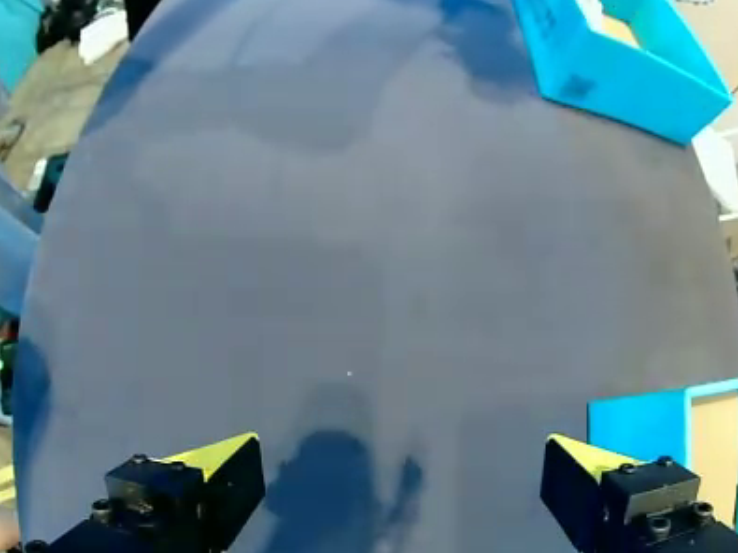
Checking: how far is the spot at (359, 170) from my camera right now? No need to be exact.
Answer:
Close to 41 centimetres.
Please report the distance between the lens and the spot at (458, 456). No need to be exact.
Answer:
That's 32 centimetres.
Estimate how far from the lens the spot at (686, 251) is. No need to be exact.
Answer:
Roughly 42 centimetres.
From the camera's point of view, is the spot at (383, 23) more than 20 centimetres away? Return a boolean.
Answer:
true
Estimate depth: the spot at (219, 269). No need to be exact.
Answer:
I'd say 37 centimetres.
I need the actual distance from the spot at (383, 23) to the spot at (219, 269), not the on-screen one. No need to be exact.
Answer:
roughly 43 centimetres
